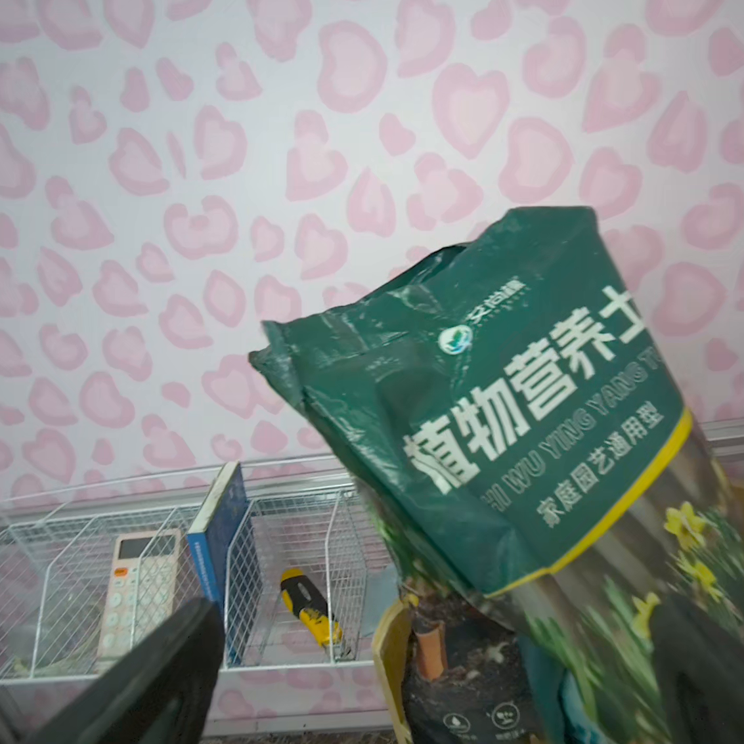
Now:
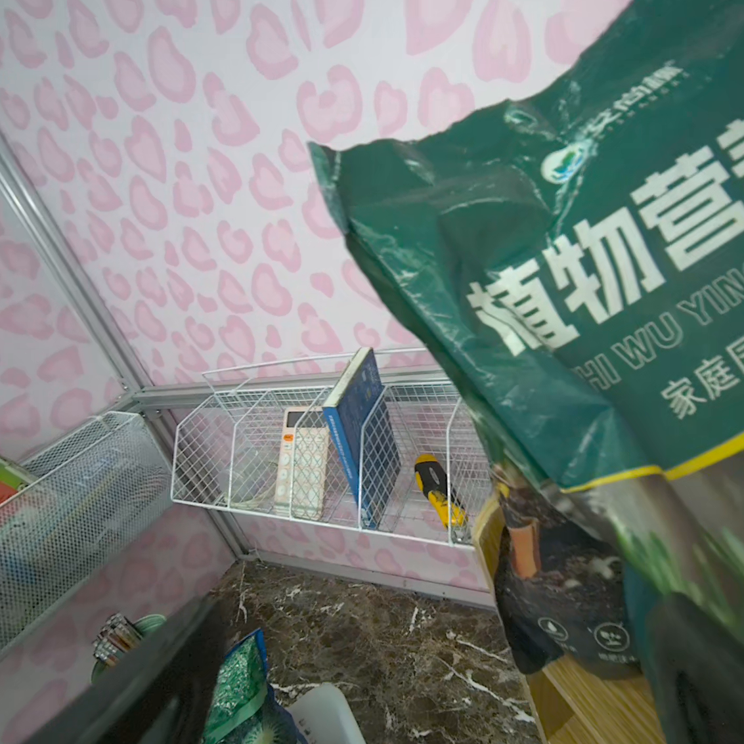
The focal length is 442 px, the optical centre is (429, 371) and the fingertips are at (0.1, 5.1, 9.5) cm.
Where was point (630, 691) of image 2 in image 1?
out of view
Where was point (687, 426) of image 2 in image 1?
[556, 532]
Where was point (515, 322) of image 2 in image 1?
[439, 466]
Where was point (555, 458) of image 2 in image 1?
[479, 571]
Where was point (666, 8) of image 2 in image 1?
[508, 239]
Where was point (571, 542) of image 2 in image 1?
[470, 637]
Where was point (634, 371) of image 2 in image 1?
[518, 495]
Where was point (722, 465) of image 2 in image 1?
[580, 558]
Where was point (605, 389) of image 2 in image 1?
[502, 511]
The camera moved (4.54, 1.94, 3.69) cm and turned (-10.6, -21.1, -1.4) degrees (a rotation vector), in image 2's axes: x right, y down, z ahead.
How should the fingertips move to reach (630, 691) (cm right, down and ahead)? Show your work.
Match in image 1: out of view, so can't triangulate
Estimated depth ≈ 24.3 cm
Right of the camera ≈ 11.0 cm
Down from the camera ≈ 16.5 cm
From the fingertips = (right, down, depth) - fingertips = (11.0, 16.5, 24.3) - (0.1, 5.1, 9.5) = (10.9, 11.4, 14.8) cm
Would the fingertips close on that exact spot? no
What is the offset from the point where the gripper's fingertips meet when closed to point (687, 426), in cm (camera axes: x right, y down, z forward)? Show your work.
Match in image 1: (556, 532)
Lens distortion: small
Without the rotation = (556, 532) rotated by (10.6, 21.1, 1.4) degrees = (746, 471)
Shift in x = 746 - 687 = 59 px
Pixels from centre = 746 - 429 = 317 px
Depth = (focal length × move right - pixels from centre × move ahead) / shift = (442 × 4.54 - 317 × 3.69) / 59 = (2006.68 - 1169.73) / 59 = 836.95 / 59 = 14.2 cm
Right of the camera = (x - centre x) × depth / focal length = (687 - 429) × 14.2 / 442 = 8.3 cm
Down from the camera = (y - centre y) × depth / focal length = (426 - 371) × 14.2 / 442 = 1.8 cm
From the fingertips = (right, down, depth) - fingertips = (8.3, 1.8, 14.2) - (0.1, 5.1, 9.5) = (8.2, -3.3, 4.7) cm
Would the fingertips close on that exact spot? no
